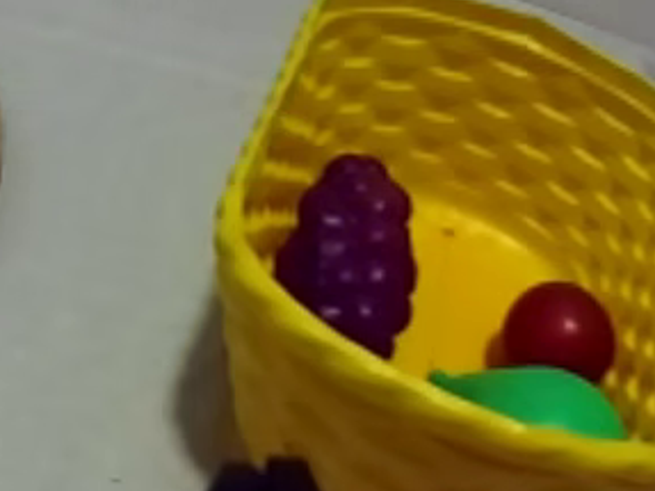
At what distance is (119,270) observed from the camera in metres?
0.34

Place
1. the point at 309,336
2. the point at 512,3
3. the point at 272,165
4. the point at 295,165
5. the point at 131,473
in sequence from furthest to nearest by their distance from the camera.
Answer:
the point at 512,3
the point at 295,165
the point at 272,165
the point at 131,473
the point at 309,336

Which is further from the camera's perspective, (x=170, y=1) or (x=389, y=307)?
(x=170, y=1)

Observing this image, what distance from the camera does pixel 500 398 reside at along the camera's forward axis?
0.28 m

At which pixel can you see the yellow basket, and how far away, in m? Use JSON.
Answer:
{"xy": [464, 462], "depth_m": 0.217}

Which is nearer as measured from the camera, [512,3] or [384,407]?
[384,407]

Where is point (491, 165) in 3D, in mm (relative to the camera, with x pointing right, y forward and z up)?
(76, 405, 37)

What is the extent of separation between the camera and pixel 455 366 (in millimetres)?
352

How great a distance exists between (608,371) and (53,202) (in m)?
0.24

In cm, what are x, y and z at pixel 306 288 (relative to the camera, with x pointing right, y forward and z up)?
(-0.7, 30.2, -1.5)

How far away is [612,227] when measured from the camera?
0.38m

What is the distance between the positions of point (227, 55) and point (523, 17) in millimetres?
173

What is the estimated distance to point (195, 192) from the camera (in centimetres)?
38.7

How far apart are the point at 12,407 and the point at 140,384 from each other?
0.05 meters

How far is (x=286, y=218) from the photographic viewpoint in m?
0.33

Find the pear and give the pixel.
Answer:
[535, 403]

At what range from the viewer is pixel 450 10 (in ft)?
1.19

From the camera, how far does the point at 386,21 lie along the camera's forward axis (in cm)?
35.9

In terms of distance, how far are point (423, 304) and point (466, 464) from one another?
6.17 inches
